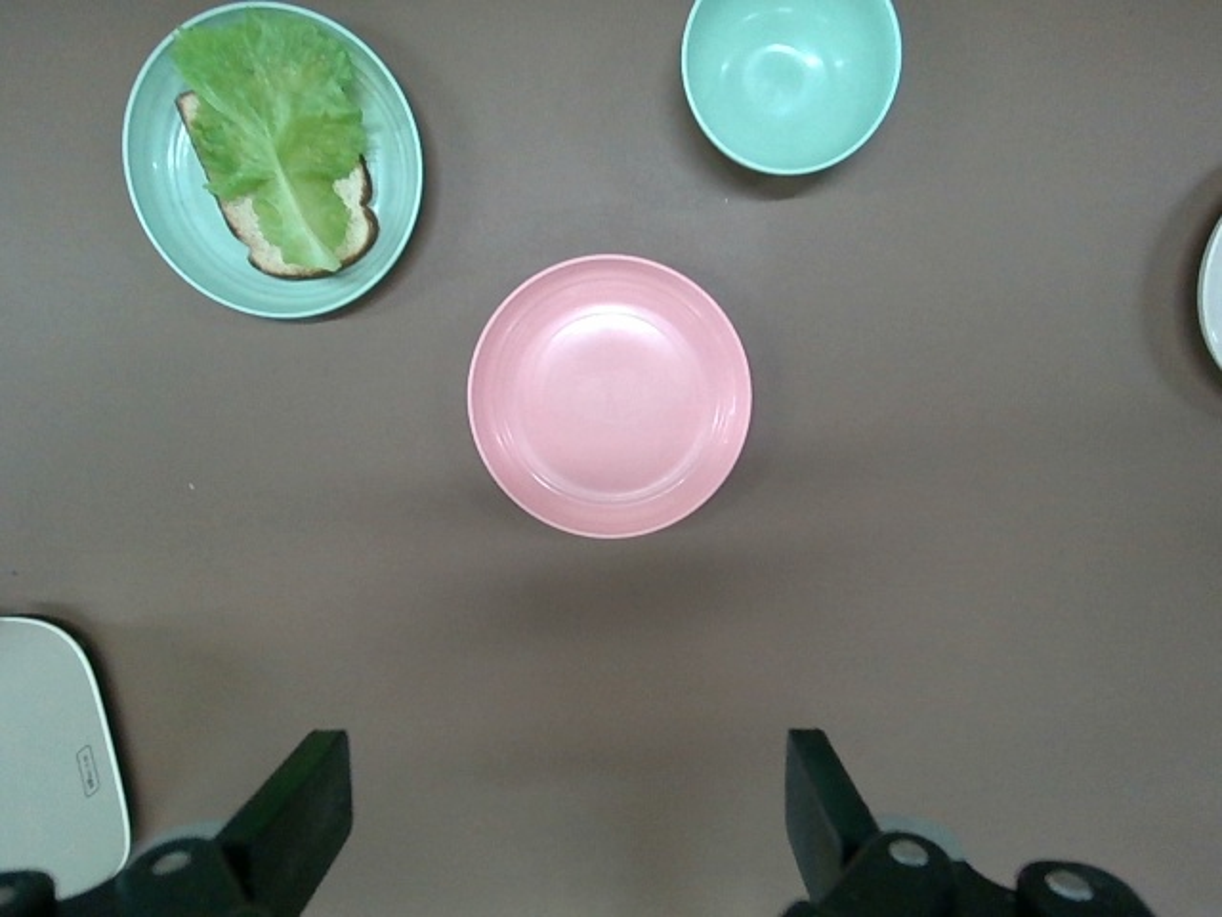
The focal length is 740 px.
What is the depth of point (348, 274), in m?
0.520
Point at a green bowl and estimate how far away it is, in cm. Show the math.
Position in the image: (791, 79)
Edges: (684, 87), (896, 87)
Apparent size = 896 - 684 = 212 px
Actual size ≈ 13.2 cm
Depth = focal length × actual size / apparent size = 740 × 13.2 / 212 = 46.1 cm
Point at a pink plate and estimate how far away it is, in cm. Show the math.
Position in the image: (611, 396)
Edges: (509, 296), (710, 497)
Apparent size = √((710 - 509)² + (497 - 296)²) = 284 px
Actual size ≈ 19.8 cm
Depth = focal length × actual size / apparent size = 740 × 19.8 / 284 = 51.6 cm
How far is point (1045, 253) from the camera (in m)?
0.520
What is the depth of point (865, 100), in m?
0.475
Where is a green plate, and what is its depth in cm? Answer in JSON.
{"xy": [149, 193], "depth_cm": 50.4}
